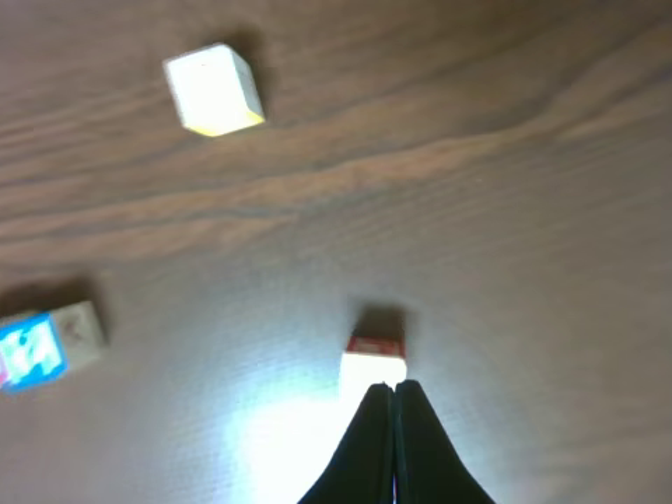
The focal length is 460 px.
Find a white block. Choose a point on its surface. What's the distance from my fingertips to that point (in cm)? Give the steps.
Where the fingertips would meet: pixel (386, 416), depth ≈ 9.5 cm
White block: pixel (210, 74), depth ≈ 20.9 cm
Ahead = object depth − fingertip depth = 20.9 − 9.5 = 11.4 cm
Right of the fingertips ≈ -8.2 cm
Down from the fingertips ≈ -11.6 cm
Total distance = √(ahead² + right² + down²) = √(11.4² + (-8.2)² + (-11.6)²) = 18.2 cm
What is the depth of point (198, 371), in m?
0.251
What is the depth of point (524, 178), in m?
0.238
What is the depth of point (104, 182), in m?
0.244
